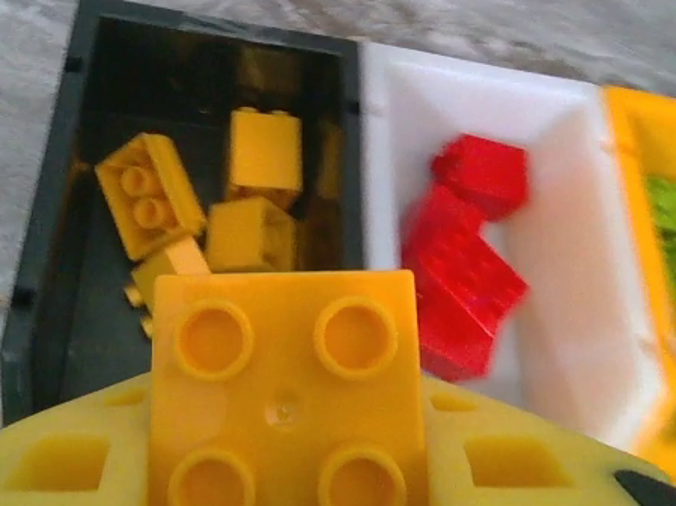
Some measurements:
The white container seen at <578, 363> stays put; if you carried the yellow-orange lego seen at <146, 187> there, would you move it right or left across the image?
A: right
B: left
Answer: A
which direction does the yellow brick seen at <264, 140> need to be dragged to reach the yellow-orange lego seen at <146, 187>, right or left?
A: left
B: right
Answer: A
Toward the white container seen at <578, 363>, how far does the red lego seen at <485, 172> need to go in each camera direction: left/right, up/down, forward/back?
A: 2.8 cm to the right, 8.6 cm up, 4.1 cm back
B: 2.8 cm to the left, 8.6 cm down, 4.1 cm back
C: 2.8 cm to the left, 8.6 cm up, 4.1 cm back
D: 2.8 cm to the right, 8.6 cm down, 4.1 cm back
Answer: D
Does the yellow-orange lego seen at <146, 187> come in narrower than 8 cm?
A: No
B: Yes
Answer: B
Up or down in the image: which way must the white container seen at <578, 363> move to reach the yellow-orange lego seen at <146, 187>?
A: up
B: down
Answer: A
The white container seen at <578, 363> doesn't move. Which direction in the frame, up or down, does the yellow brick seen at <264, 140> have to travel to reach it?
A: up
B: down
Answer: B
